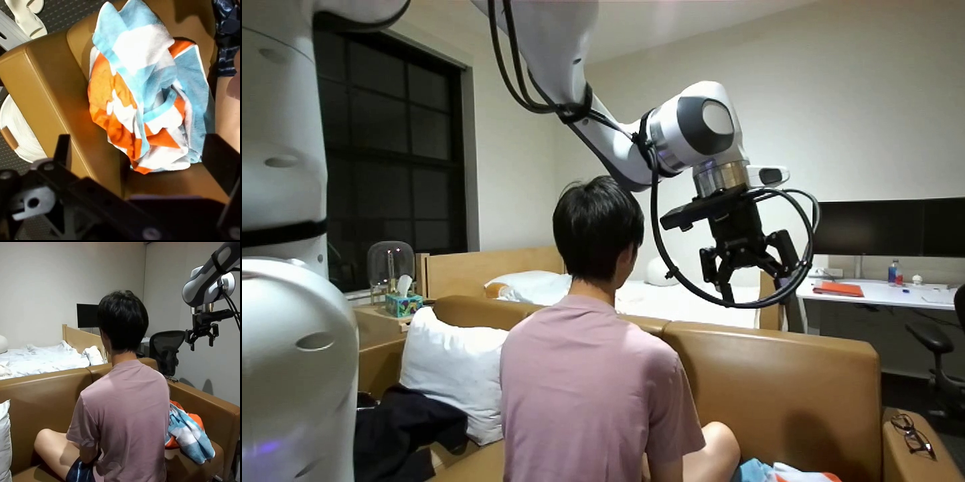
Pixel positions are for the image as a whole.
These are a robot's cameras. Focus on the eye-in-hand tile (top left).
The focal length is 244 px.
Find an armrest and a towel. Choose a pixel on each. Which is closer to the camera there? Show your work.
Armrest: pixel (45, 79), depth ≈ 57.7 cm
Towel: pixel (145, 93), depth ≈ 64.8 cm
Depths: 57.7 < 64.8
Answer: armrest
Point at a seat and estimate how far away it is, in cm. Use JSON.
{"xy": [172, 183], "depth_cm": 73.5}
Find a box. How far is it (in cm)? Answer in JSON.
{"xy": [1, 25], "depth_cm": 112.4}
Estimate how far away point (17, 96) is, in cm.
59.8
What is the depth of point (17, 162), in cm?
161.7
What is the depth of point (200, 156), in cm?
70.7
